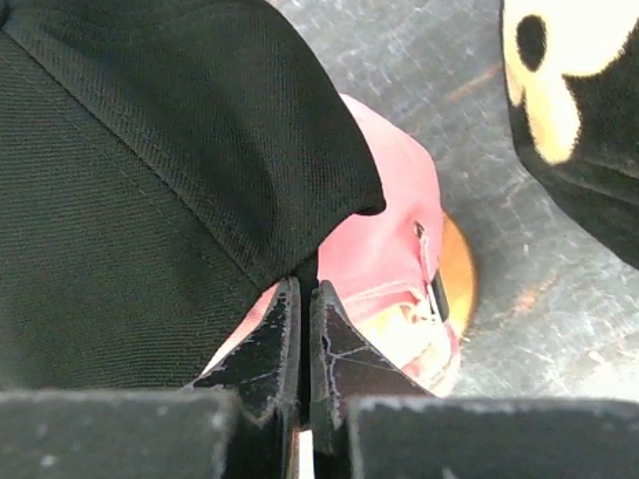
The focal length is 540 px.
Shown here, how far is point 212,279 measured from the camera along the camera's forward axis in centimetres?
13.7

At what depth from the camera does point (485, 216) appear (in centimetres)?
40.2

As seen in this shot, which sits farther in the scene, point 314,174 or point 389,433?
point 314,174

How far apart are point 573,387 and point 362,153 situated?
0.285m

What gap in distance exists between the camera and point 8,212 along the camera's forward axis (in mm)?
149

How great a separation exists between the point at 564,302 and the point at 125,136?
1.075 feet

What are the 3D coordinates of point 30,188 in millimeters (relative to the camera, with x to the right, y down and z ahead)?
(-80, -14, 147)

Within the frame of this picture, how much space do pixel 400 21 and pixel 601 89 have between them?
273 mm

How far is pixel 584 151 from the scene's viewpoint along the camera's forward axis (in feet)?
0.761

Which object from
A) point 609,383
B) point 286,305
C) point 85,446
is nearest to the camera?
point 85,446

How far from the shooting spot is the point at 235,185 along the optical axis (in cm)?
14.6

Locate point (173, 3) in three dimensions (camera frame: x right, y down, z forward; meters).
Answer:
(-0.045, -0.073, 0.165)

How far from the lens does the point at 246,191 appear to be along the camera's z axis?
0.146 metres

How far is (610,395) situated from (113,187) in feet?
1.135

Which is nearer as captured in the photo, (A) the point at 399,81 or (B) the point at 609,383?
(B) the point at 609,383

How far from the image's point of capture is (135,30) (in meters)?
0.157

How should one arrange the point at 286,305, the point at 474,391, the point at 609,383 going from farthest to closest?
the point at 474,391 → the point at 609,383 → the point at 286,305

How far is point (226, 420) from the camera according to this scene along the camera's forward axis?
0.033 meters

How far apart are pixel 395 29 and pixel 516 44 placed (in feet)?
0.716

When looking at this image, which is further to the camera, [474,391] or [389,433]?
[474,391]

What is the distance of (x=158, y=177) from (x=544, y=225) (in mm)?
318

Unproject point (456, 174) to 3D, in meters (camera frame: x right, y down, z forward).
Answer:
(0.106, -0.050, 0.415)

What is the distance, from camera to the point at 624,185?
233 mm
